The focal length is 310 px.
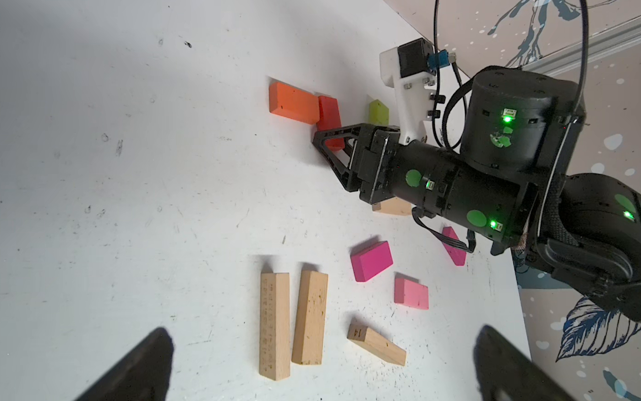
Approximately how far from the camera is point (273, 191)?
0.310 meters

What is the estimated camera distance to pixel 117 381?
0.253 feet

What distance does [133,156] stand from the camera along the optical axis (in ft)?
0.748

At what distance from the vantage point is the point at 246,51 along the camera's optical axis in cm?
31.1

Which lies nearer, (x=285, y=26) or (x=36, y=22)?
(x=36, y=22)

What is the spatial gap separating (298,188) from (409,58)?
0.165m

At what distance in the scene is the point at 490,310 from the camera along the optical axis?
0.620 meters

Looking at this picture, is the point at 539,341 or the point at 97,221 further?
the point at 539,341

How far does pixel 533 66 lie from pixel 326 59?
27.49 inches

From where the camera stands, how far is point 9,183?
18.2 centimetres

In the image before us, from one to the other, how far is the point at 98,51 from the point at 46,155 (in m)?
0.081

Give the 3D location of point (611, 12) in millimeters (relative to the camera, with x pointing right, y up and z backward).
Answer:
(630, 380, -626)

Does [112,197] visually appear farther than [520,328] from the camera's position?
No

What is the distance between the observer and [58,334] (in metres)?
0.191

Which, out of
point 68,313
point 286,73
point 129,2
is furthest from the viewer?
point 286,73

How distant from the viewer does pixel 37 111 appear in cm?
19.4

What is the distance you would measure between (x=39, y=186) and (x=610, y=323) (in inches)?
36.44

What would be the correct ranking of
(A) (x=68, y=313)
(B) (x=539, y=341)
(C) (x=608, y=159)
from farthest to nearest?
(B) (x=539, y=341)
(C) (x=608, y=159)
(A) (x=68, y=313)

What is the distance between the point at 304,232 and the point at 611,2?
798 millimetres

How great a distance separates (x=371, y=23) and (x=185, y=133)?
0.386 m

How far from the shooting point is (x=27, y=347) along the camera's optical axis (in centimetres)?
18.2

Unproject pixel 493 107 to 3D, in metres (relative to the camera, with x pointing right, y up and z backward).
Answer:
(0.117, 0.060, -0.204)

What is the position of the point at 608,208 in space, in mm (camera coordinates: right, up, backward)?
(204, -4, -219)
